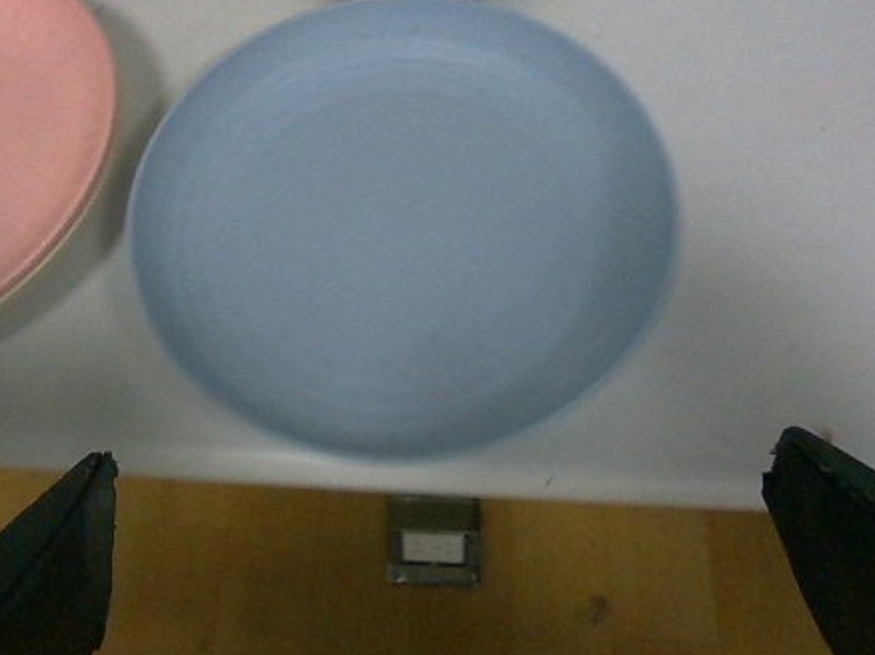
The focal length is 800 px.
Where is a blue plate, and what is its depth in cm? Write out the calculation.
Pixel: (405, 217)
Opposite edges: (129, 226), (675, 226)
Size in the image = 675 - 129 = 546 px
True size ≈ 22.4 cm
Distance = focal length * true size / size in the image = 800 * 22.4 / 546 = 32.8 cm
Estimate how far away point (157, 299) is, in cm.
32.3
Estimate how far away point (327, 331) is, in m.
0.327
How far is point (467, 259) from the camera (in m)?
0.338
